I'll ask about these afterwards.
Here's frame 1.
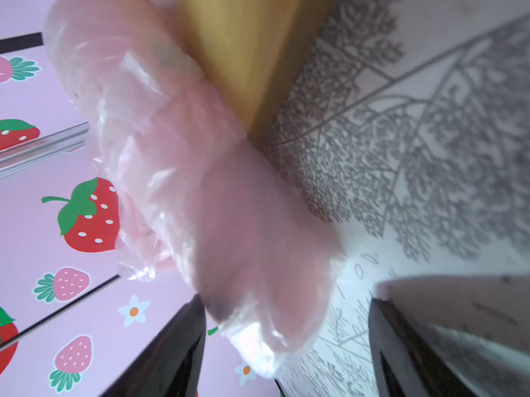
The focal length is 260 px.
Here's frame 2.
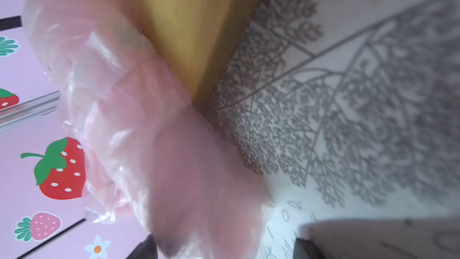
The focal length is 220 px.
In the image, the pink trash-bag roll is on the left.
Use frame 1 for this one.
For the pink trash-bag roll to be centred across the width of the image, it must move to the right.
